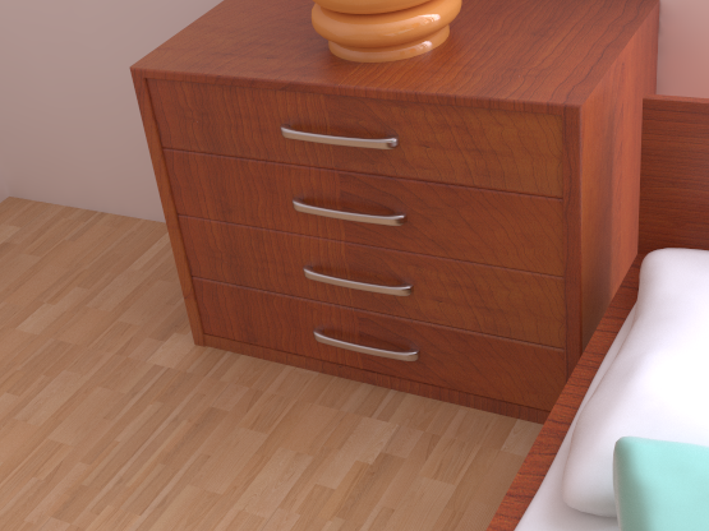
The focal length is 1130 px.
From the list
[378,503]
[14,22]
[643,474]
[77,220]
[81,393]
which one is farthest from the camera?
[77,220]

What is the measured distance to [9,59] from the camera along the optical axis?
108 inches

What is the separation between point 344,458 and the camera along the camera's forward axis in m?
2.00

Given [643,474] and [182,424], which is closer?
[643,474]

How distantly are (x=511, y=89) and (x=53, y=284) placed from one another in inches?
52.0

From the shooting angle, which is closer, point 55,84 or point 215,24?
point 215,24

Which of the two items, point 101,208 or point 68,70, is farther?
point 101,208

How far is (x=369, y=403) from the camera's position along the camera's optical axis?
2121 millimetres

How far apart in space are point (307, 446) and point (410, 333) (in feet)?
0.90

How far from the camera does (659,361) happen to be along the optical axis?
4.94 feet

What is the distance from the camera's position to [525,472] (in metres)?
1.53

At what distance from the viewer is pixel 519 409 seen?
203 cm

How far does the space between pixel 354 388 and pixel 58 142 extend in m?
1.13

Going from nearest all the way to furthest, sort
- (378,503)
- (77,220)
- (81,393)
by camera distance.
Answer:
(378,503) → (81,393) → (77,220)

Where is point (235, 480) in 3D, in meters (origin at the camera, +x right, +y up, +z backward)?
(-0.21, -0.38, -1.98)

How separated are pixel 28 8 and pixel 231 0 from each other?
647 mm

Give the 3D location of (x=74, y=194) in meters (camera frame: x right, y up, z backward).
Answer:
(-0.73, 0.19, -2.89)

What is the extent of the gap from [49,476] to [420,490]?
26.9 inches

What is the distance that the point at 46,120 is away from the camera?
2.79m

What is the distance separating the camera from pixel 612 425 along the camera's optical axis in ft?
4.70

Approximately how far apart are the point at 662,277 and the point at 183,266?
0.94 m

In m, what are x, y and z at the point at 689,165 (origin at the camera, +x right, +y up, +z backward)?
(0.51, 0.15, -1.82)

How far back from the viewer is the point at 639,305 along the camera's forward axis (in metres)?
1.68
